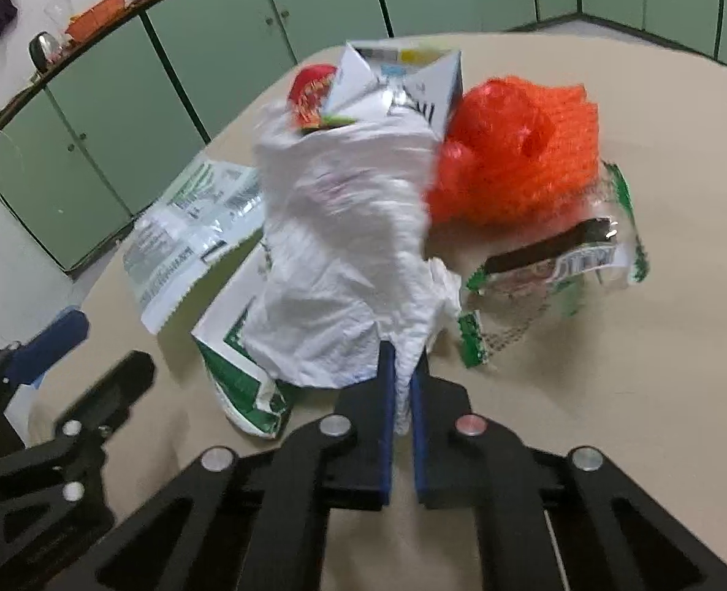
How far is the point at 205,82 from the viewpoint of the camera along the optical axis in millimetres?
1119

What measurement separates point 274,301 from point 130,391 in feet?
0.233

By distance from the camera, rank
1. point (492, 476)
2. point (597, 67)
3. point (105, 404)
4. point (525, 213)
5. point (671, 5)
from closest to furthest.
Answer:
point (492, 476) < point (105, 404) < point (525, 213) < point (597, 67) < point (671, 5)

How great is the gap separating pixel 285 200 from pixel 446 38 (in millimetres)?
377

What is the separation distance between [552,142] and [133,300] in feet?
0.932

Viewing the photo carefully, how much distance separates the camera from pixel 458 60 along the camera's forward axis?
0.379 ft

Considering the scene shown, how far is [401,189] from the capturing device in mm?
112

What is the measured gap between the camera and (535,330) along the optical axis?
14.4cm

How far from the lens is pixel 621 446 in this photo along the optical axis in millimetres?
106

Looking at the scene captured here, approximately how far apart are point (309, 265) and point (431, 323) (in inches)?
1.79

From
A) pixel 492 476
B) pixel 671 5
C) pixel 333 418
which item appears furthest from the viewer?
pixel 671 5

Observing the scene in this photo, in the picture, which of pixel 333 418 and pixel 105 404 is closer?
pixel 333 418

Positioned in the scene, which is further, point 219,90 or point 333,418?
point 219,90

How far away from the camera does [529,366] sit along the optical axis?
0.137 metres

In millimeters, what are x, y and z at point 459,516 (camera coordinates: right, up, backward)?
(31, -79, -113)

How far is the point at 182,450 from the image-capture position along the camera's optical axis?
0.520 feet

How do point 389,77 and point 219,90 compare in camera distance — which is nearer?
point 389,77

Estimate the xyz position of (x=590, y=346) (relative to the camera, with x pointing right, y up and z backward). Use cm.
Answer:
(9.1, -2.3, -13.2)

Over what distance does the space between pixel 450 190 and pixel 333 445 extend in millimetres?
108

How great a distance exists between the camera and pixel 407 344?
0.363 ft

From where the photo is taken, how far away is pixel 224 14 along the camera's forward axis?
0.973 meters

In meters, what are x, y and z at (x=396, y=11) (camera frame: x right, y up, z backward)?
(0.108, 1.150, -1.211)

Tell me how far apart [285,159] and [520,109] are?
0.327ft
